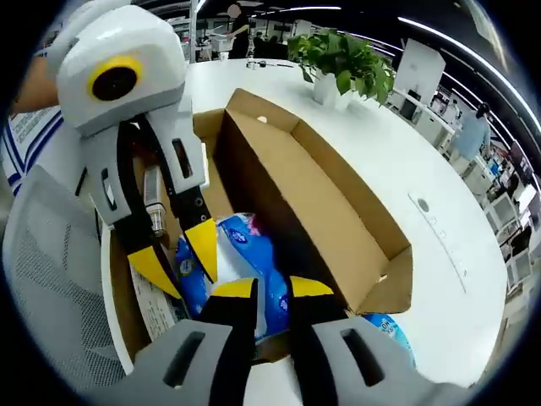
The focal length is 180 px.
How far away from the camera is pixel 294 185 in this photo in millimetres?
175

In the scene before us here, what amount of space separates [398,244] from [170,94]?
11.21 inches

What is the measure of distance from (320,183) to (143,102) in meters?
0.217

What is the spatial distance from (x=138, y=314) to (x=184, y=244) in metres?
0.090

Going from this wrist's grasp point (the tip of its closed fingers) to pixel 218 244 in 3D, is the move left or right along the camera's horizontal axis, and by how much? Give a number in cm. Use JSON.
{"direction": "left", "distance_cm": 5.8}

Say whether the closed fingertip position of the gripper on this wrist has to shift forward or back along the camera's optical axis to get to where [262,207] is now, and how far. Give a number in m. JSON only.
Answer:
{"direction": "forward", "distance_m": 0.056}

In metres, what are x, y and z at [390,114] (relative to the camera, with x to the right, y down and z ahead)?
(0.608, -0.433, 0.681)

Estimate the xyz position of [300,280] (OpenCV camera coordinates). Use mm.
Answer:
(18, 49, 100)

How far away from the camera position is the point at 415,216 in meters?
0.273

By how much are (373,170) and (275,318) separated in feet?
1.142

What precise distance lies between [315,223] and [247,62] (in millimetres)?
1400

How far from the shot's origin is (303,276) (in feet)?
0.449

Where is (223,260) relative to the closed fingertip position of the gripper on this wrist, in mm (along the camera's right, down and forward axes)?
(-52, -3, 14)

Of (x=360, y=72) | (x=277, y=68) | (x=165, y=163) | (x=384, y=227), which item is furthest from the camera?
(x=277, y=68)

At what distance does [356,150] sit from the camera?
0.379 m

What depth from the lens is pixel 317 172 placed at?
26.4 cm

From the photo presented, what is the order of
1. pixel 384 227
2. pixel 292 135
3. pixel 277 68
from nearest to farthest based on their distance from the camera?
pixel 384 227 → pixel 292 135 → pixel 277 68

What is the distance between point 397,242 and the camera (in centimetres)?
19.3

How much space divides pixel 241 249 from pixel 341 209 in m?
0.135

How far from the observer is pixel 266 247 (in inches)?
6.25

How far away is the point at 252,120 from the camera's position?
0.262m

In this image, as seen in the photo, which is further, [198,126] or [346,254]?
[198,126]

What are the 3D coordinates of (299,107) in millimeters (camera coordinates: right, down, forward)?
(86, -280, 488)

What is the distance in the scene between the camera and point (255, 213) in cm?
19.9

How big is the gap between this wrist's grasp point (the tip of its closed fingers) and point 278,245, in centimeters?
4.1

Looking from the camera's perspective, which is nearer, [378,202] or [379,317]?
[379,317]

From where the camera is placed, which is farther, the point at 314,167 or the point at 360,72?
the point at 360,72
